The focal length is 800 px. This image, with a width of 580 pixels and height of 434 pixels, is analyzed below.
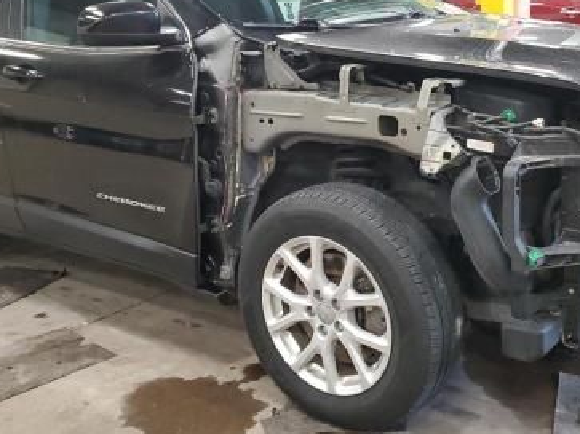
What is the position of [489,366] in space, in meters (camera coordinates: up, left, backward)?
(-0.54, -0.73, -2.96)

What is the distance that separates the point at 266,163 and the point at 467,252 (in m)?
0.77

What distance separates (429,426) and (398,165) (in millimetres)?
832

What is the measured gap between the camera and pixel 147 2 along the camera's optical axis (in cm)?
276

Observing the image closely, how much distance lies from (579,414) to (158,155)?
5.33ft

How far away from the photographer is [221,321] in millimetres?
3439

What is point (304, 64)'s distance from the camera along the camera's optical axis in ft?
8.36

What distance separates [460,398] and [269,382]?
2.18 feet

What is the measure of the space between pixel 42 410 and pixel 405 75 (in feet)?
5.38

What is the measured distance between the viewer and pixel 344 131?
237cm

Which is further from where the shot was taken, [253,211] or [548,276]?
[253,211]

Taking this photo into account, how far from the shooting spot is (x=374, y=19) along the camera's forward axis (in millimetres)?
2962

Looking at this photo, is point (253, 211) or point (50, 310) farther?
point (50, 310)

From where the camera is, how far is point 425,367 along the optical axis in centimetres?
228

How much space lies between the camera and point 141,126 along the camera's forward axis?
2.79 metres

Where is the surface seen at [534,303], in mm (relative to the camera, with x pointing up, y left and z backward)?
(-237, -670, -2204)

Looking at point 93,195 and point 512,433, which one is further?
point 93,195

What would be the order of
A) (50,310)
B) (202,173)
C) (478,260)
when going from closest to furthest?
(478,260) → (202,173) → (50,310)

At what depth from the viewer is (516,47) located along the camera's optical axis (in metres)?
2.34

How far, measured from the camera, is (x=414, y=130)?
2.21 metres

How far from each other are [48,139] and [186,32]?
824mm

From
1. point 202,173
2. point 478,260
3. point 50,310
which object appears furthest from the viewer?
point 50,310

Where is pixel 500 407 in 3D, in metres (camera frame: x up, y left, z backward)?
(-0.63, -0.70, -2.68)
